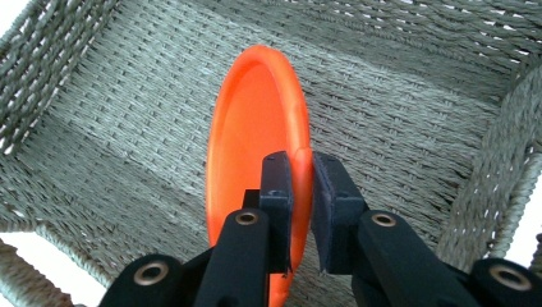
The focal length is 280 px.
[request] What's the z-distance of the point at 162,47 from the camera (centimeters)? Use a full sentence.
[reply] The distance between the lens and the point at 162,47 is 28.0 cm.
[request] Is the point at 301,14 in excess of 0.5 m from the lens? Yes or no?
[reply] No
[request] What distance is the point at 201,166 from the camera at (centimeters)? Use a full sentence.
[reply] The point at 201,166 sits 24.0 cm from the camera.
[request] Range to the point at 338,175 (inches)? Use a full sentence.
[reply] Measured from the camera, the point at 338,175 is 3.3 in away.
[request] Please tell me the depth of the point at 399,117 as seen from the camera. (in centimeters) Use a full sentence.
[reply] From the lens, the point at 399,117 is about 21.5 cm away.
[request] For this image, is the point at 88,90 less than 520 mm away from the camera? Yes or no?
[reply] Yes
